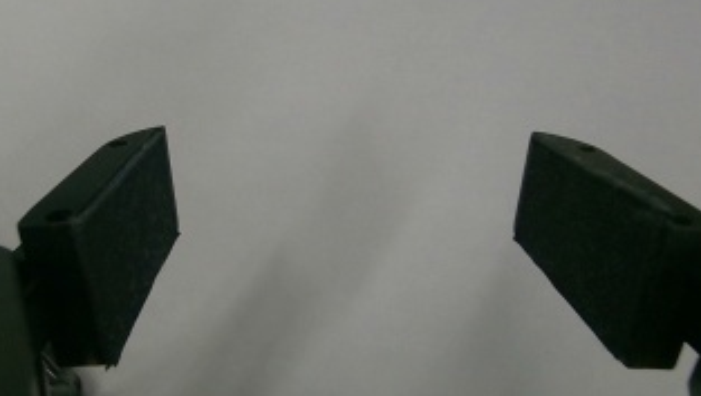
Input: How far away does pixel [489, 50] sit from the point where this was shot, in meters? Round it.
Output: 0.19 m.
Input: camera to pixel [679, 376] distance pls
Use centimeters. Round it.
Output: 16 cm.
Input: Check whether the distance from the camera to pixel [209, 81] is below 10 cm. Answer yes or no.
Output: No.
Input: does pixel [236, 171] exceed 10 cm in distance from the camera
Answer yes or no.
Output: Yes.
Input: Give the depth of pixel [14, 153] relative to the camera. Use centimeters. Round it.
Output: 16 cm.
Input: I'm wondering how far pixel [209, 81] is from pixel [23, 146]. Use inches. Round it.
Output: 3 in.
